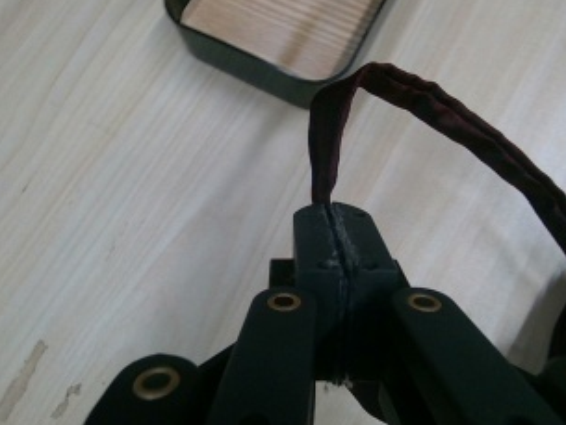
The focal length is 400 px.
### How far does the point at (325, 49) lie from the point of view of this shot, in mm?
It's about 207 millimetres away.

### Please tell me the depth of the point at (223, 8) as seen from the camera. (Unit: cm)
Approximately 21.4 centimetres.

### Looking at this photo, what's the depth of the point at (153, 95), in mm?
The point at (153, 95) sits about 217 millimetres away.

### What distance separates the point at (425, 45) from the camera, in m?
Approximately 0.215 metres.

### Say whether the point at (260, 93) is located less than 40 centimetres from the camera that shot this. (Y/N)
Y

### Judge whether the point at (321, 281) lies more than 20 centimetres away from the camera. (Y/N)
N

